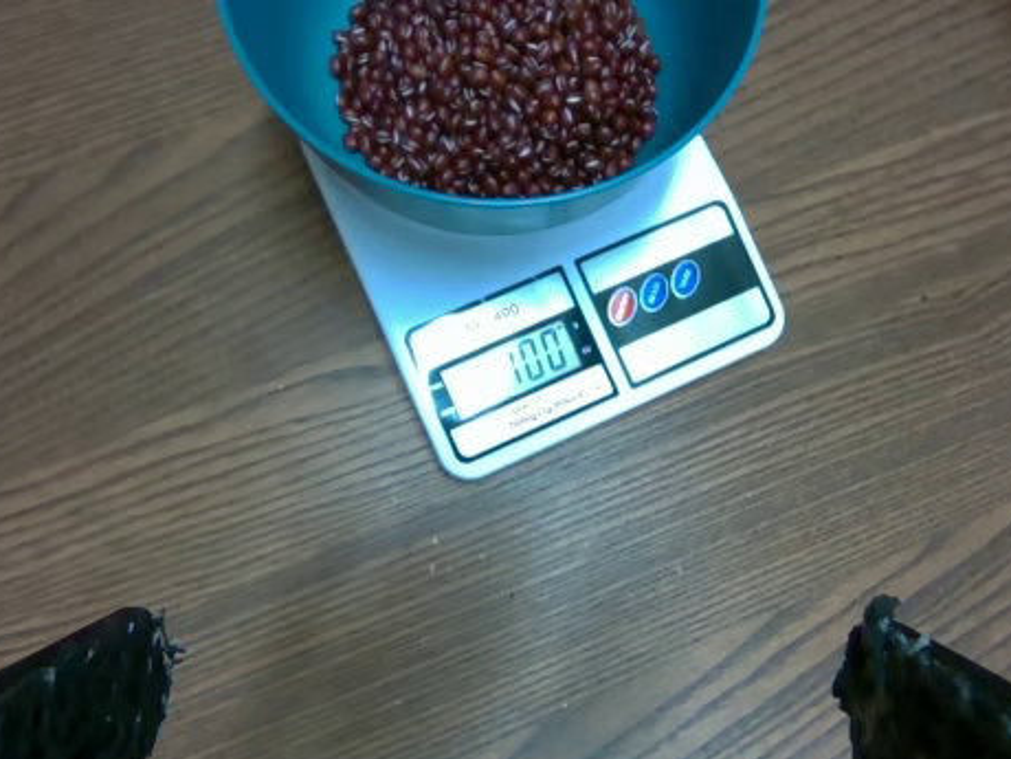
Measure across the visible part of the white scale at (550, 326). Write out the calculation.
Real size ≈ 15.2 cm
Edges: (379, 320), (720, 171)
Apparent size = √((720 − 379)² + (320 − 171)²) = 372 px
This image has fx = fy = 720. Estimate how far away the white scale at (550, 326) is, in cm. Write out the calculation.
Depth = focal length × real size ÷ apparent size = 720 × 15.2 ÷ 372 = 29.4 cm
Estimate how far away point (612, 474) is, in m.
0.292
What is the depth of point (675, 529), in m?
0.290
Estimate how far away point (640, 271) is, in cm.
28.7
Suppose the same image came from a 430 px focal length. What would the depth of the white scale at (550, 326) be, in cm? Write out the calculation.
Depth = focal length × real size ÷ apparent size = 430 × 15.2 ÷ 372 = 17.6 cm
